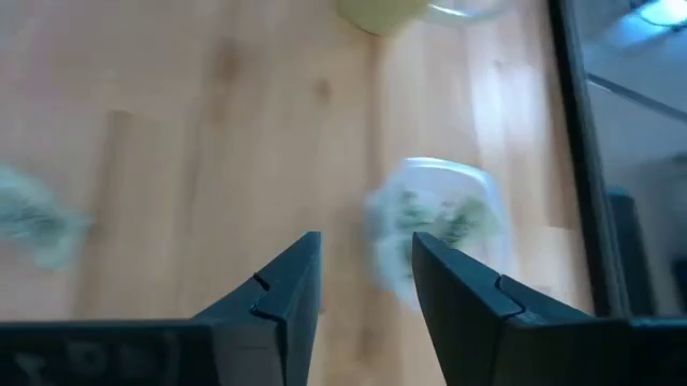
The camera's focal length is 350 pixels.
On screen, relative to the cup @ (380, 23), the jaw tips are lower.
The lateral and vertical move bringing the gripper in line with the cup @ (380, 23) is 1.9cm to the right and 8.3cm up.
